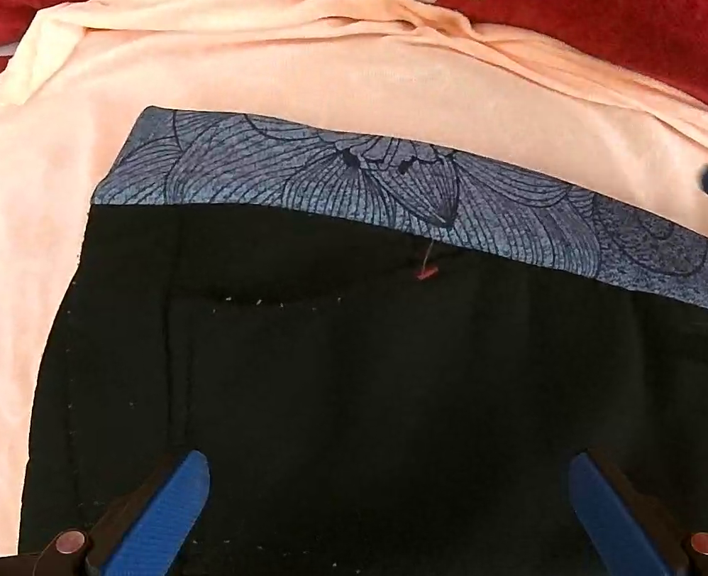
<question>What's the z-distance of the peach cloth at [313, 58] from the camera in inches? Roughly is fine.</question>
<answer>8</answer>
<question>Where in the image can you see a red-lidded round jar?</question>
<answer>no red-lidded round jar in view</answer>
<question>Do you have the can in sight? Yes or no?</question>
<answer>no</answer>
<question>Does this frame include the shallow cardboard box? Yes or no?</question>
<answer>no</answer>
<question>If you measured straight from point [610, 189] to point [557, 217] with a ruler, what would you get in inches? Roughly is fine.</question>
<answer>2</answer>
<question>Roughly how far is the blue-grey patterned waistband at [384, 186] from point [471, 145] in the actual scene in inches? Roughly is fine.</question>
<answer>2</answer>
